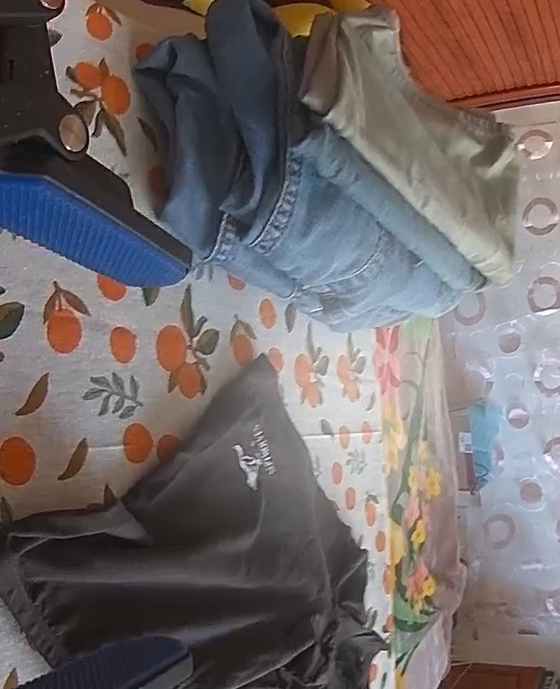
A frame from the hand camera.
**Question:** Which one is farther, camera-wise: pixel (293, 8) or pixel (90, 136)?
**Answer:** Pixel (293, 8)

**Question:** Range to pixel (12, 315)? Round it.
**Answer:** About 23 centimetres

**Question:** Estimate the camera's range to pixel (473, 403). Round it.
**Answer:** About 209 centimetres

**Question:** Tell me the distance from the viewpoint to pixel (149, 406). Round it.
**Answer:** About 29 centimetres

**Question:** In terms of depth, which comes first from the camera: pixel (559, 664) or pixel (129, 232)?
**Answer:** Pixel (129, 232)

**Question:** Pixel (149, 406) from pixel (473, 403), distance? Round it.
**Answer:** About 200 centimetres

